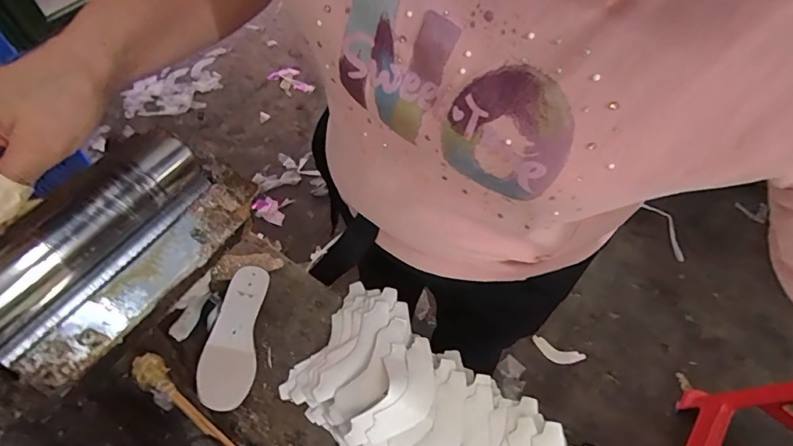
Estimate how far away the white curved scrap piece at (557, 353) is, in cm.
119.9
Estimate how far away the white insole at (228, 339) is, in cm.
49.3
